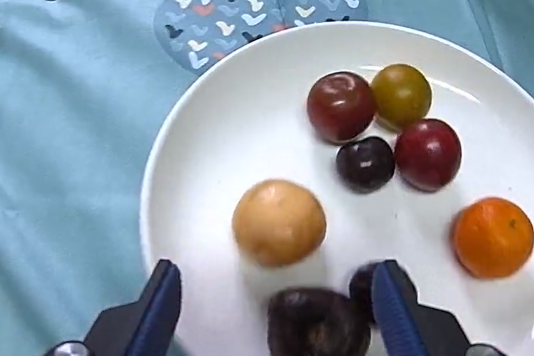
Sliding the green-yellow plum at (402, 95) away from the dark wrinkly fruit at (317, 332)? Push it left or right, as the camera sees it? Right.
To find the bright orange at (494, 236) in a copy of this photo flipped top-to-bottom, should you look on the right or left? Right.
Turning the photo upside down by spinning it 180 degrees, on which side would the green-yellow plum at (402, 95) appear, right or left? Left.
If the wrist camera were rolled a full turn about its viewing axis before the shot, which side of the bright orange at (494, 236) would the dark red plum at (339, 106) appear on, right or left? Left.
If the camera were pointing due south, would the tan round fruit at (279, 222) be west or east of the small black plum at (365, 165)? East.
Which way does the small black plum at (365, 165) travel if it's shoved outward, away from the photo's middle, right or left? Right.
